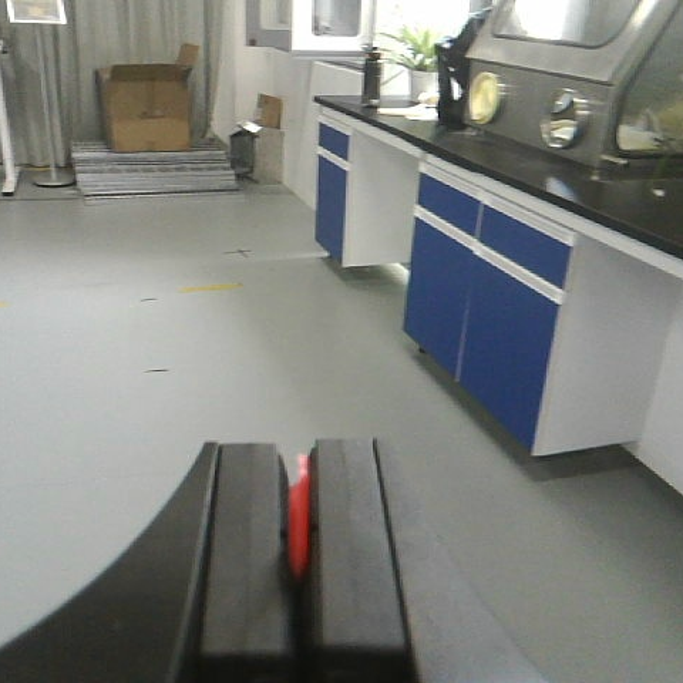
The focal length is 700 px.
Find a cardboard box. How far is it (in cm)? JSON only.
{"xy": [151, 127], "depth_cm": 436.7}
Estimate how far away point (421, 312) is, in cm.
229.5
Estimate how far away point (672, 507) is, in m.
1.731
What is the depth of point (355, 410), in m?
2.079
